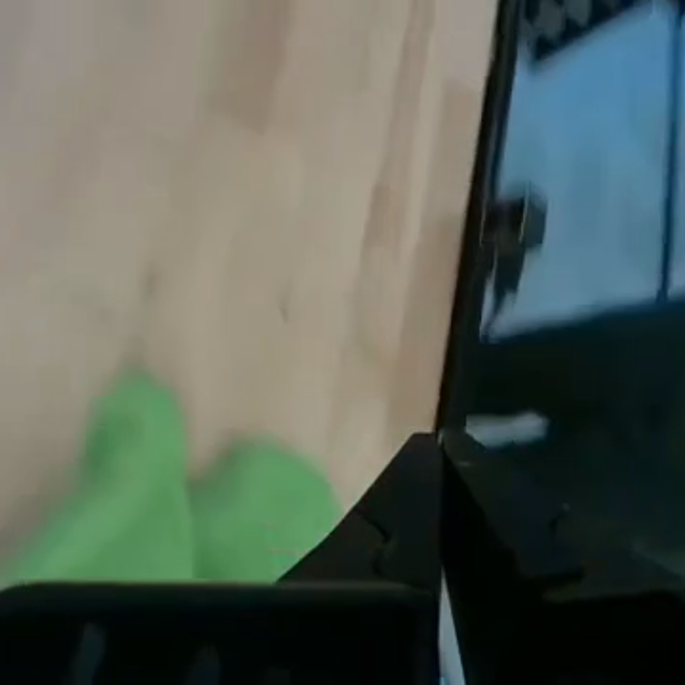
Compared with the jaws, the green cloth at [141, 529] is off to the left.
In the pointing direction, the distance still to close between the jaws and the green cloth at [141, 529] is 17.0cm.
